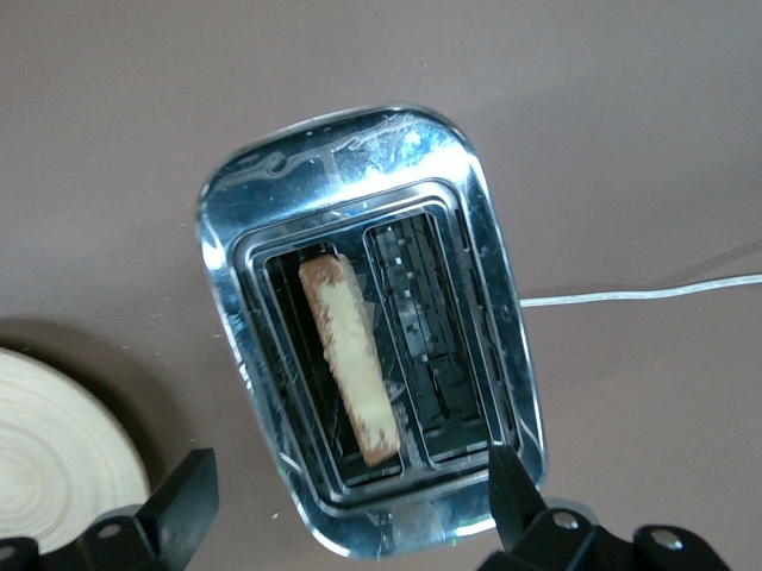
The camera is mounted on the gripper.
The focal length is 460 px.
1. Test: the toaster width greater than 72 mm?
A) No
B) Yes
B
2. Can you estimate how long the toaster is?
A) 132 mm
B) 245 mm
B
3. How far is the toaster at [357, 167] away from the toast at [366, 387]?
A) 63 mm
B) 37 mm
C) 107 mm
C
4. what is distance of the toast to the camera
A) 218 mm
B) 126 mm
A
